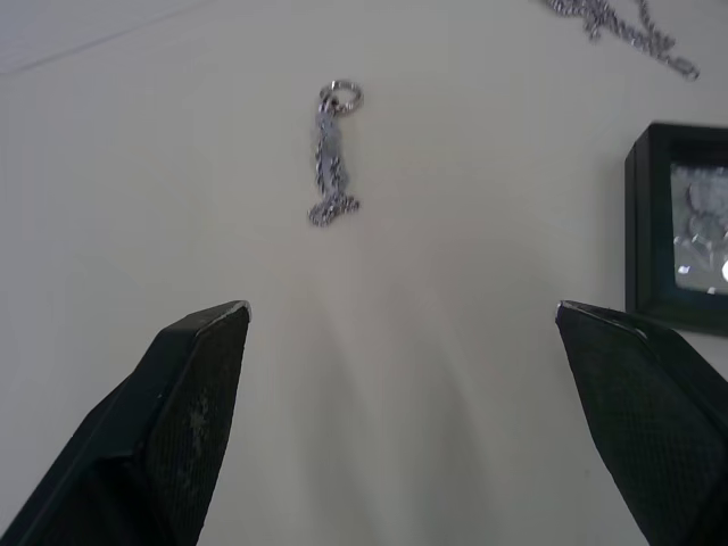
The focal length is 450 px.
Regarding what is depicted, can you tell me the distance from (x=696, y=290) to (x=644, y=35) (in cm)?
13.1

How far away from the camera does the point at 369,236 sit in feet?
0.58

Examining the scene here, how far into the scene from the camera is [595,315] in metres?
0.09

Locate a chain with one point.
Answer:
(334, 155)

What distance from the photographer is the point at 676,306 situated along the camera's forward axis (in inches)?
5.37

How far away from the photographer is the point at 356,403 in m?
0.15

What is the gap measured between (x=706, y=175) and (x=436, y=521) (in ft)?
0.48

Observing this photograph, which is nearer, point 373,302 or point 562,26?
point 373,302

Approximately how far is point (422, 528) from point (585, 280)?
98mm

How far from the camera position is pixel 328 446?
0.14 m

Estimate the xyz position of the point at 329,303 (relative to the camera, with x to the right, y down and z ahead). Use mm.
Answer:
(-13, 12, 167)

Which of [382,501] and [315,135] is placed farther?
[315,135]

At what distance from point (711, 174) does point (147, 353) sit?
182mm

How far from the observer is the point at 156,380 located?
0.208ft

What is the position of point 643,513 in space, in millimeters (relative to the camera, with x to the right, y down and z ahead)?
(44, 38, 70)

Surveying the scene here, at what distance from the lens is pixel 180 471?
63 millimetres

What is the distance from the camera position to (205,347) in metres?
0.07

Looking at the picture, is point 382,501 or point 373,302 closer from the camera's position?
point 382,501
